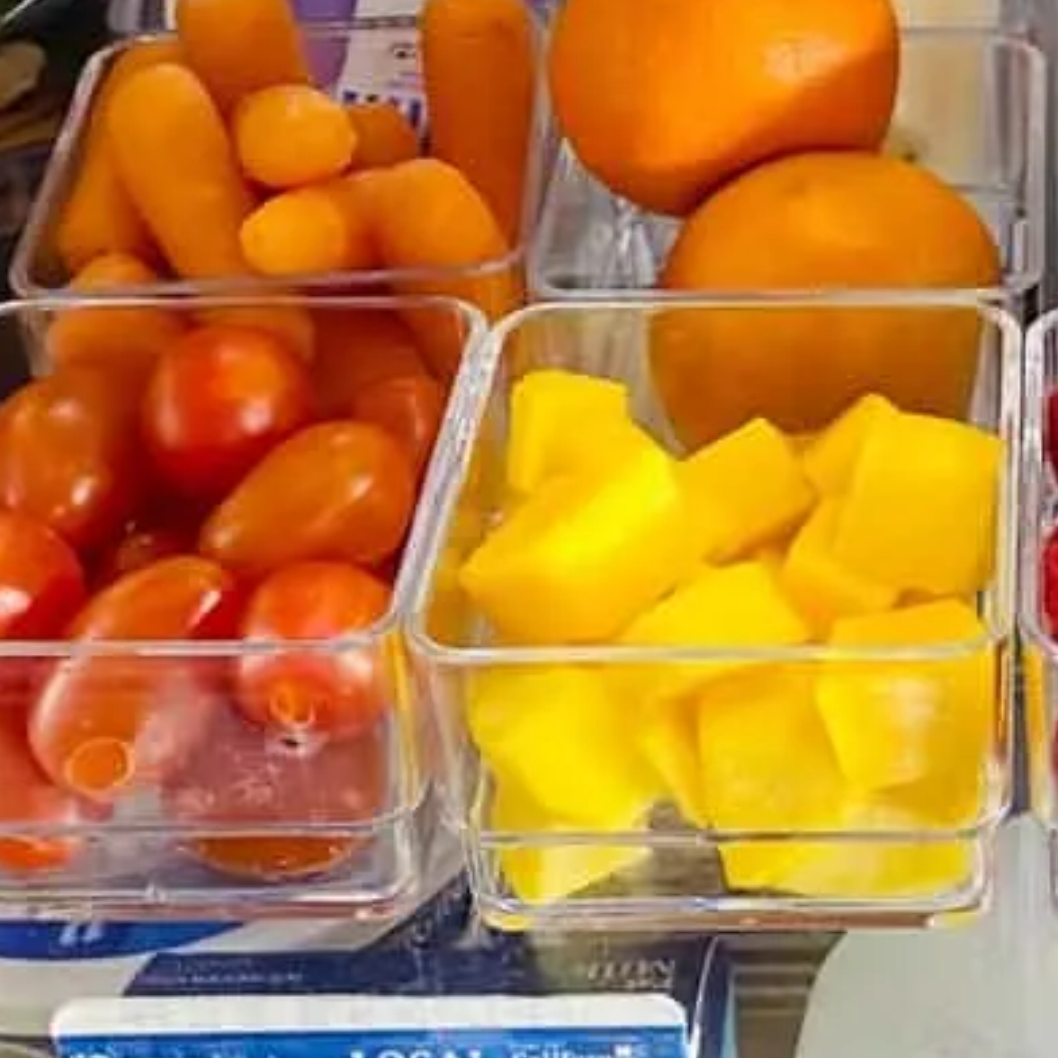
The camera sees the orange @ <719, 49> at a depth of 29.1 inches.
